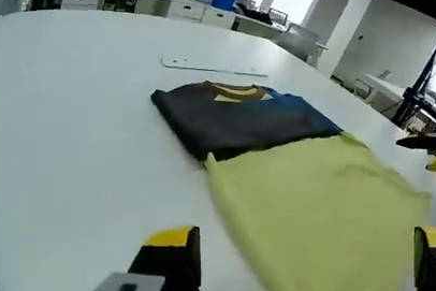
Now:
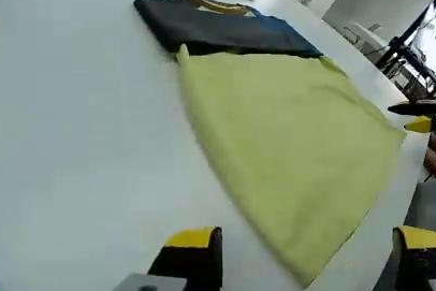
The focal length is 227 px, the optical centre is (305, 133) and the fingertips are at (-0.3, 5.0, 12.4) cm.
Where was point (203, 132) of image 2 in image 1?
[238, 238]
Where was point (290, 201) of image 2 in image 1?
out of view
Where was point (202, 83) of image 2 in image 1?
[235, 194]
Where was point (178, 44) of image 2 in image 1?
[206, 152]
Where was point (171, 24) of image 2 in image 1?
[195, 127]
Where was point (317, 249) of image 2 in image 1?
out of view
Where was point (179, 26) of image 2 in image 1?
[204, 129]
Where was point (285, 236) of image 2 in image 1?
out of view
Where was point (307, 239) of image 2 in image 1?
out of view
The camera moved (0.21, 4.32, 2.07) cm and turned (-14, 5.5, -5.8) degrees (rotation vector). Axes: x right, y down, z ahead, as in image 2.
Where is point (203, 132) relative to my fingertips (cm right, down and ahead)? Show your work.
Same point in image 1: (238, 238)
Lens distortion: too large to triangulate
Depth by eye ≈ 15.9 cm
Right of the camera ≈ -7.7 cm
Down from the camera ≈ 0.0 cm
Offset = (right, down, depth) - fingertips = (-7.7, 0.0, 15.9) - (-0.3, 5.0, 12.4) = (-7.4, -5.0, 3.5) cm
Between the fingers? no
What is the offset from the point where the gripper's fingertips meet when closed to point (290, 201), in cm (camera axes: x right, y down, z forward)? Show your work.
Same point in image 1: out of view, so can't triangulate
Depth by eye ≈ 16.6 cm
Right of the camera ≈ -1.1 cm
Down from the camera ≈ 5.2 cm
Offset = (right, down, depth) - fingertips = (-1.1, 5.2, 16.6) - (-0.3, 5.0, 12.4) = (-0.8, 0.2, 4.2) cm
Between the fingers? no
